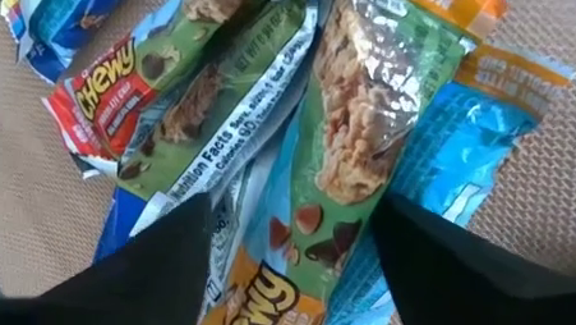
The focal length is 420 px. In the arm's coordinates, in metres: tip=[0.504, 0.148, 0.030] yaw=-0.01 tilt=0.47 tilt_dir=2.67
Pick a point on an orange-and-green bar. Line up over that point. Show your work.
Orange-and-green bar: pixel (279, 270)
Spot straight below the gripper: (292, 208)
Offset right in the image ≈ 0.000 m
Offset up in the image ≈ -0.014 m
Image right, in the arm's axes = (cos(yaw), sin(yaw)) = (cos(-0.01), sin(-0.01)) = (1.000, -0.010)
Image up, in the arm's axes = (-sin(yaw), cos(yaw)) = (0.010, 1.000)
Move = offset right × image right + offset up × image up = 0.000 × (1.000, -0.010) + (-0.014) × (0.010, 1.000) = (0.000, -0.014) m
Goal = tip + move = (0.504, 0.148) + (0.000, -0.014) = (0.504, 0.134) m
Distance to move = √(0.000² + (-0.014)²) = 0.014 m
Lined up already (within 0.02 m)? 0.014 < 0.02, so yes
